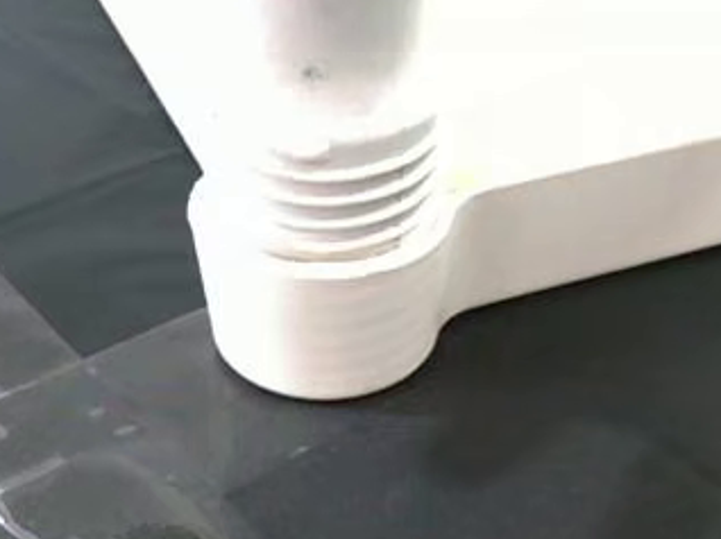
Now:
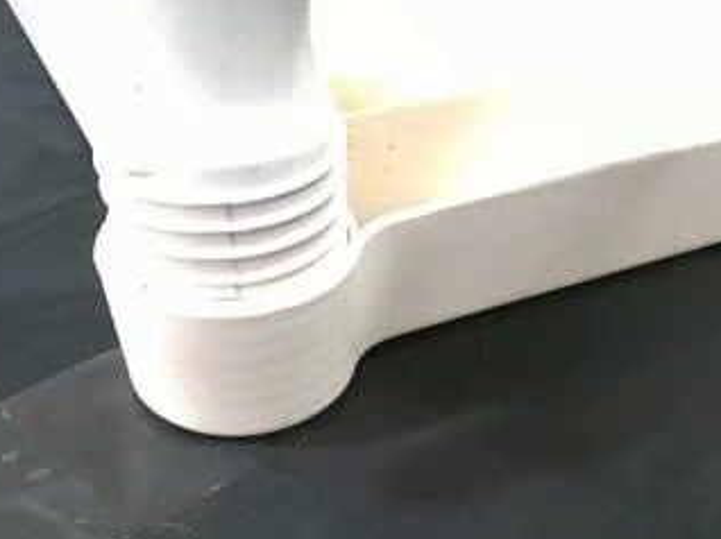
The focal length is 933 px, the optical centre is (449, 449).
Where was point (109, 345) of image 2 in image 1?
[196, 305]
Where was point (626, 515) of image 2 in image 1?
[710, 491]
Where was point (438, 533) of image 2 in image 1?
[524, 502]
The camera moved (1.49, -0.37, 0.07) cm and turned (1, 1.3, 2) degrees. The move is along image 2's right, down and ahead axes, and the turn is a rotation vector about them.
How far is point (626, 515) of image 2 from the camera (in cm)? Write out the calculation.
In image 1: (710, 491)
Lens distortion: small
With the camera's turn undone = (710, 491) rotated by (-1, -1.3, -2) degrees = (689, 498)
Parallax in x = 689 − 626 = 63 px
Pixels from centre = 689 − 449 = 240 px
Depth = (focal length × move right − pixels from centre × move ahead) ÷ parallax = (933 × 1.49 − 240 × 0.07) ÷ 63 = (1390.17 − 16.8) ÷ 63 = 1373.37 ÷ 63 = 21.8 cm
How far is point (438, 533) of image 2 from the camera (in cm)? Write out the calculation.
In image 1: (524, 502)
Lens distortion: small
With the camera's turn undone = (524, 502) rotated by (-1, -1.3, -2) degrees = (505, 516)
Parallax in x = 505 − 438 = 67 px
Pixels from centre = 505 − 449 = 56 px
Depth = (focal length × move right − pixels from centre × move ahead) ÷ parallax = (933 × 1.49 − 56 × 0.07) ÷ 67 = (1390.17 − 3.92) ÷ 67 = 1386.25 ÷ 67 = 20.7 cm
